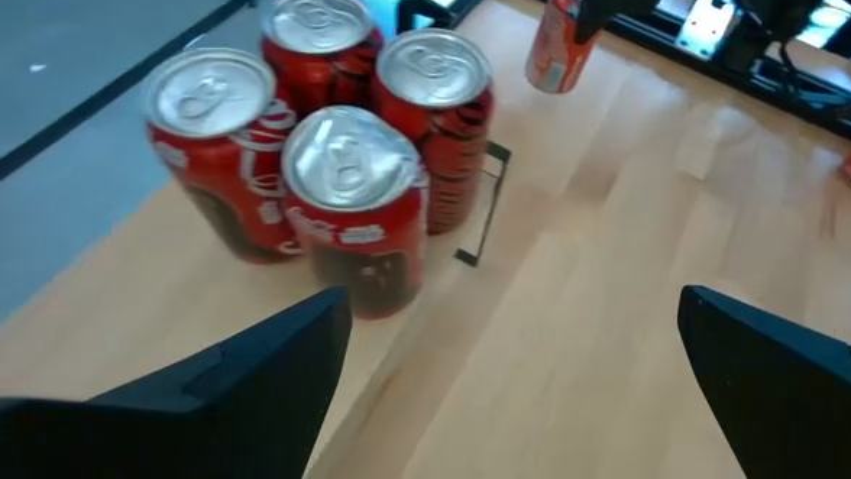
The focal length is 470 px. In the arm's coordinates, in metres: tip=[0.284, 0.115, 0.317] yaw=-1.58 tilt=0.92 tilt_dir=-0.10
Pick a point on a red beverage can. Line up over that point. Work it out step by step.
Red beverage can: pixel (355, 175)
Going straight down, the gripper lands at: (435, 459)
Offset right in the picture ≈ -0.050 m
Offset up in the picture ≈ 0.075 m
Picture right, in the arm's axes = (cos(yaw), sin(yaw)) = (cos(-1.58), sin(-1.58)) = (-0.009, -1.000)
Picture up, in the arm's axes = (-sin(yaw), cos(yaw)) = (1.000, -0.009)
Move = offset right * picture right + offset up * picture up = -0.050 * (-0.009, -1.000) + 0.075 * (1.000, -0.009) = (0.075, 0.049) m
Target = tip + move = (0.284, 0.115) + (0.075, 0.049) = (0.359, 0.164) m
Length of the move = sqrt(0.075^2 + 0.049^2) = 0.090 m
Lined up already (within 0.02 m)? 0.090 >= 0.02, so no
